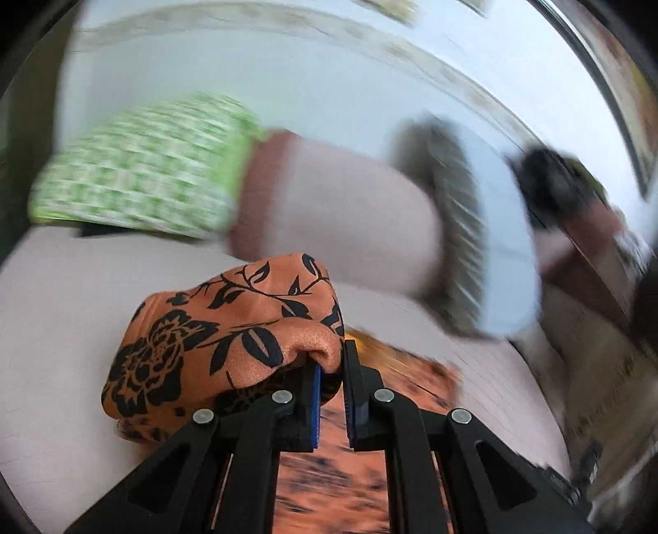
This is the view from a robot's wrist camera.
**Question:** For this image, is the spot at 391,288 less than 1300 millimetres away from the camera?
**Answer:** yes

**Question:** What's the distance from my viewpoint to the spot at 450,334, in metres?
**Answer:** 0.490 metres

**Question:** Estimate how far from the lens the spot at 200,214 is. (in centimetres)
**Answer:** 37.3 centimetres

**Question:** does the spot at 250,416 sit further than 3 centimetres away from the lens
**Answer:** yes

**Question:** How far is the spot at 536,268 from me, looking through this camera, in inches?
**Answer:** 19.7 inches

